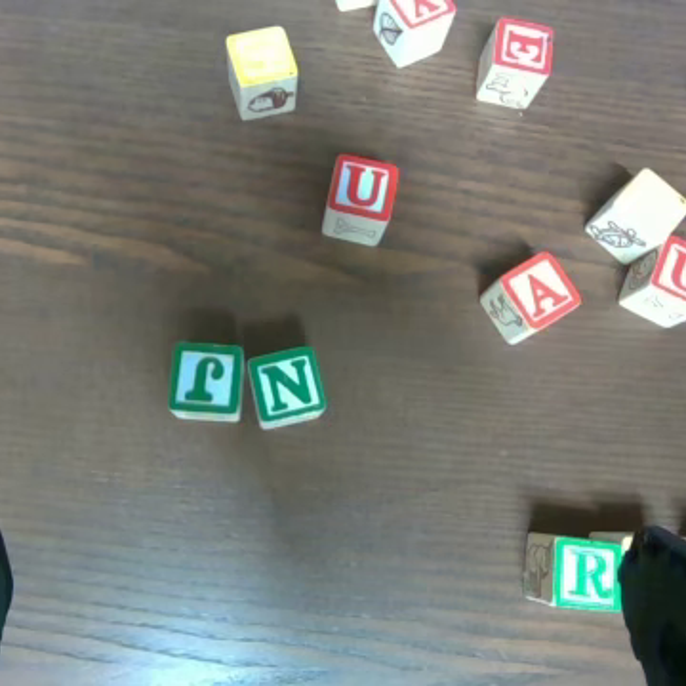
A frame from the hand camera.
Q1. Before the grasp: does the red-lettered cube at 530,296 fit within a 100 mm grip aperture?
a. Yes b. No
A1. a

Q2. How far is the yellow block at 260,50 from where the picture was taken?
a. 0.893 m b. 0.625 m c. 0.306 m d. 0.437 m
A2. c

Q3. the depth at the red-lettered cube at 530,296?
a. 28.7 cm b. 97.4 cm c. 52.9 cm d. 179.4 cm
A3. a

